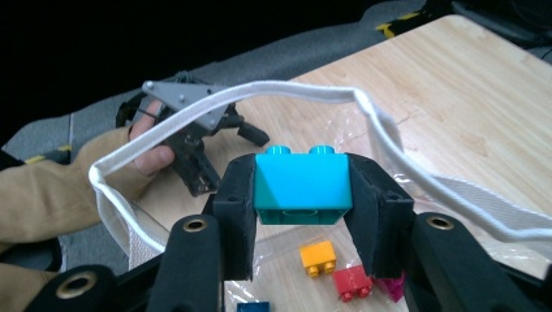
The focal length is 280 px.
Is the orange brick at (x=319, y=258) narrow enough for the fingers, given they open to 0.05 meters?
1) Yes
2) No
1
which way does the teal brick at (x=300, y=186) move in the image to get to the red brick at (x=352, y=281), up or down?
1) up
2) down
2
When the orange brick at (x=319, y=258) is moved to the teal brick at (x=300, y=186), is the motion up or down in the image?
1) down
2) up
2
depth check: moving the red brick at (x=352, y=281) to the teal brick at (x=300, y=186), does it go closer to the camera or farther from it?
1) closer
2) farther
1
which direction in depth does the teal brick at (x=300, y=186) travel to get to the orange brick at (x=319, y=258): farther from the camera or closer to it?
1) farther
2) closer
1
